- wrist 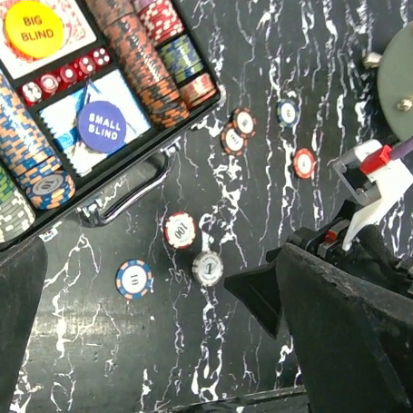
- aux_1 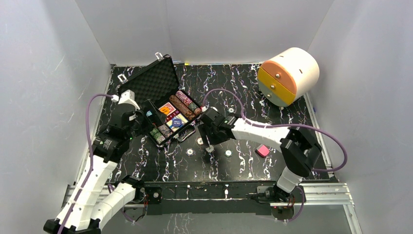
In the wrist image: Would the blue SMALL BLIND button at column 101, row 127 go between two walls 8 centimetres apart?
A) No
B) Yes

B) Yes

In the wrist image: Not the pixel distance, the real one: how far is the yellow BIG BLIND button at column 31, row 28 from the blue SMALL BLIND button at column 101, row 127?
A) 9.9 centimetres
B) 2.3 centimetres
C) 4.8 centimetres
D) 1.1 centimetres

A) 9.9 centimetres

